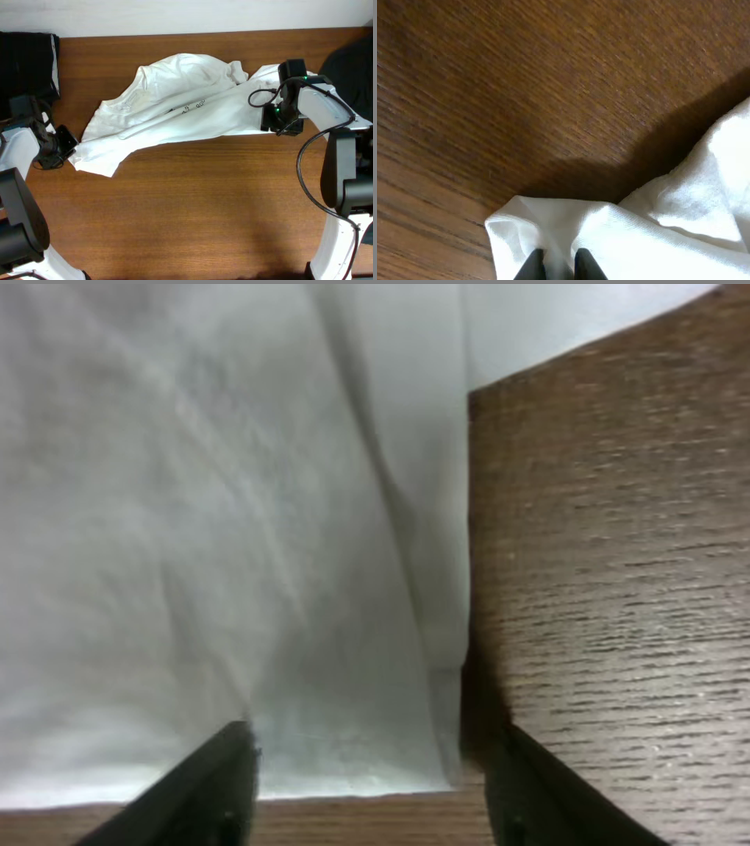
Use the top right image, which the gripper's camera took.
How far is the T-shirt at (743, 205) laterally from where the fingertips are?
=> 8.1 cm to the right.
Would moving the gripper 2 cm in its pointing direction leave it still before the T-shirt at (743, 205)?
=> Yes.
